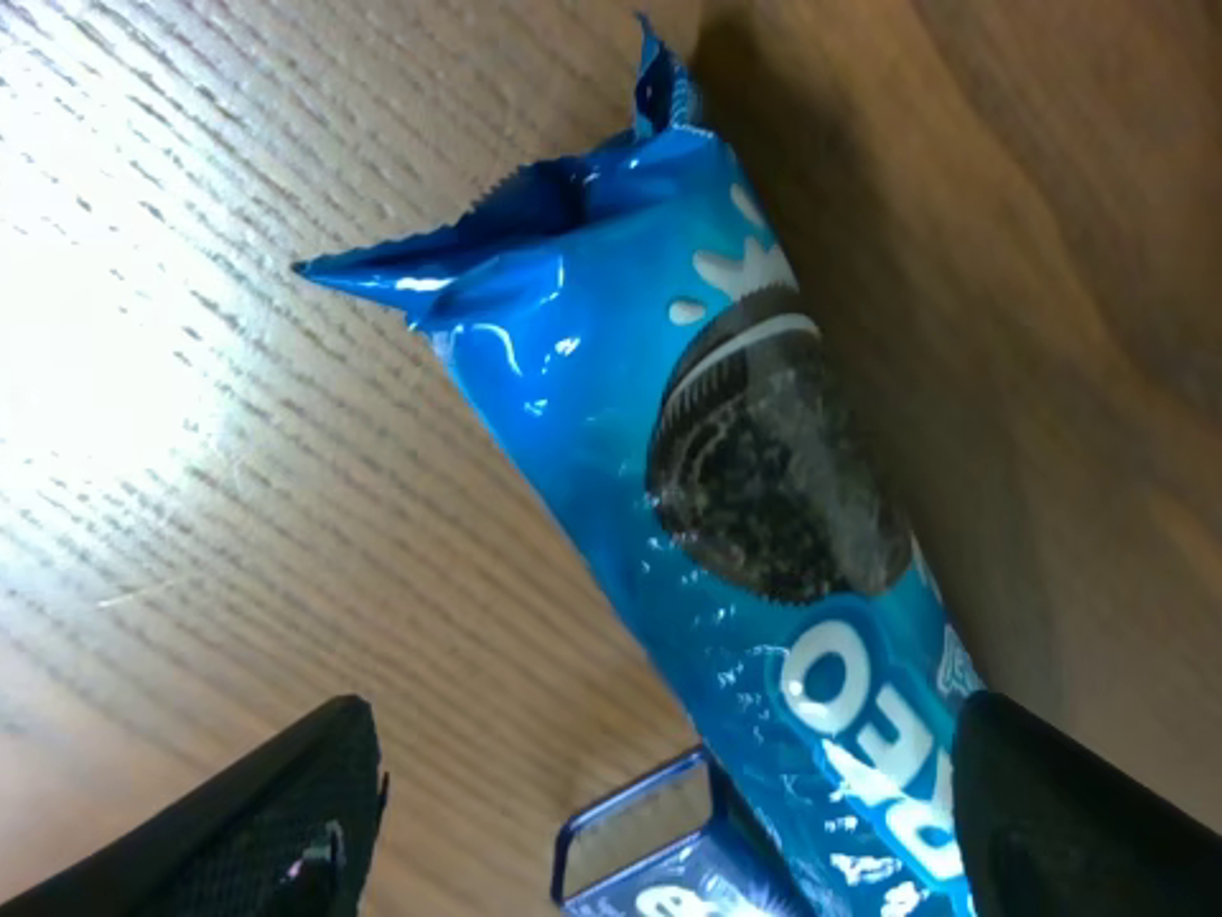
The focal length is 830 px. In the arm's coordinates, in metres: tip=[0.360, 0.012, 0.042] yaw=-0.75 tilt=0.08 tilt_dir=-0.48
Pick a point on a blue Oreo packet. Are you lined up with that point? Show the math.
Blue Oreo packet: at (767, 510)
Going straight down, the gripper lands at: (643, 668)
Error right in the image ≈ 0.014 m
Error up in the image ≈ 0.026 m
Image right, in the arm's axes = (cos(yaw), sin(yaw)) = (cos(-0.75), sin(-0.75)) = (0.732, -0.682)
Image up, in the arm's axes = (-sin(yaw), cos(yaw)) = (0.682, 0.732)
Move = error right × image right + error up × image up = 0.014 × (0.732, -0.682) + 0.026 × (0.682, 0.732) = (0.028, 0.009) m
New position = tip + move = (0.360, 0.012) + (0.028, 0.009) = (0.388, 0.021) m
Length of the move = √(0.028² + 0.009²) = 0.029 m
Lined up (within 0.02 m)? 0.029 ≥ 0.02, so no
